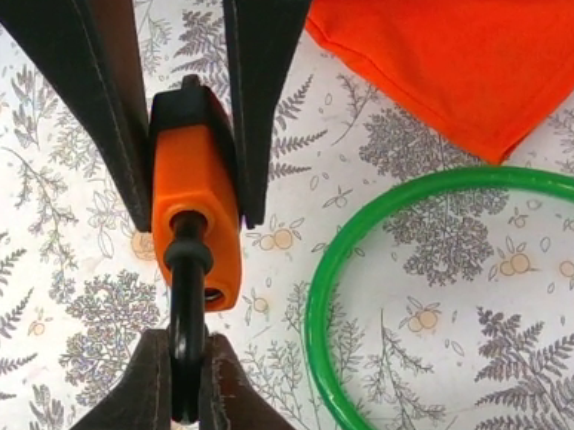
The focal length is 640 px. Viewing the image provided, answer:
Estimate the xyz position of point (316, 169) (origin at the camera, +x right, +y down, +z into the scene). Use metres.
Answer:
(0.017, -0.027, 0.411)

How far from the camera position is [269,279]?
38.4cm

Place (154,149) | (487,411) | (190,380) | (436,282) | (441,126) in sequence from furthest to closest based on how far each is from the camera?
(441,126) → (436,282) → (487,411) → (154,149) → (190,380)

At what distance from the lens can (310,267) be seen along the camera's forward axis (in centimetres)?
38.5

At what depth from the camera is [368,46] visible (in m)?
0.432

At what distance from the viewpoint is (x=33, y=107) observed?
450 millimetres

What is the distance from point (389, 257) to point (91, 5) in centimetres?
28.9

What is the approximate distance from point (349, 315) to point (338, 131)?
12.0cm

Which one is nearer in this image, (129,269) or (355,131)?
(129,269)

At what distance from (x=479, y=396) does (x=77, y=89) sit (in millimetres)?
289

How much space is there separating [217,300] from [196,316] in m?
0.036

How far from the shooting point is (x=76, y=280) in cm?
39.3

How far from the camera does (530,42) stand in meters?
0.425

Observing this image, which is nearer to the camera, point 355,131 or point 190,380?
point 190,380

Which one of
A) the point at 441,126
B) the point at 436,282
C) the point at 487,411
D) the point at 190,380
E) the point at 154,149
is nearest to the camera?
the point at 190,380

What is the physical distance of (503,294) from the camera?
37.1cm

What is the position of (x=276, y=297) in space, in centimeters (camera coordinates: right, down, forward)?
(-0.7, 4.9, 38.0)

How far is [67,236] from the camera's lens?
1.333 feet

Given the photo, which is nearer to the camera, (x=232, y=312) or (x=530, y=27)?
(x=232, y=312)

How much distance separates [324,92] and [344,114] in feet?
0.072

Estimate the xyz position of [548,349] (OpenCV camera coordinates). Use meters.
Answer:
(0.137, 0.072, 0.357)

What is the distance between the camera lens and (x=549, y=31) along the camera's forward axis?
1.391 ft

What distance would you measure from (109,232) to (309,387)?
0.161m
